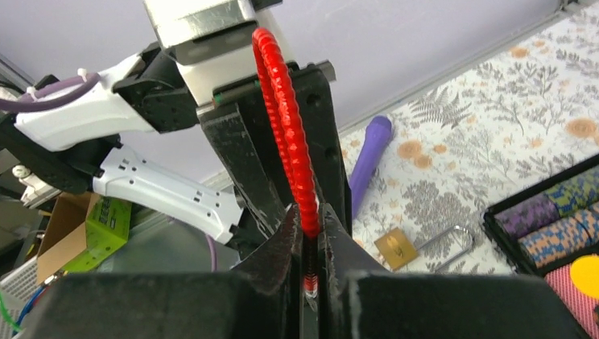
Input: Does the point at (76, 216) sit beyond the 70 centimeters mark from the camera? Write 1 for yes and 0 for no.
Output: 1
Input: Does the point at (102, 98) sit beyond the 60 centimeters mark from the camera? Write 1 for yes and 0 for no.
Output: 0
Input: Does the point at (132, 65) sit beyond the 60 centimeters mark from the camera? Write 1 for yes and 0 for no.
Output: 0
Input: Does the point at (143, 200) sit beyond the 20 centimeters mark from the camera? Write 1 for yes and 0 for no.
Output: 1
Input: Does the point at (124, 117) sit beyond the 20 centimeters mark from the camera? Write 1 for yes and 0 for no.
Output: 1
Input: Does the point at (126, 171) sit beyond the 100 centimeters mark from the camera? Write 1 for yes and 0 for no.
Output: 0
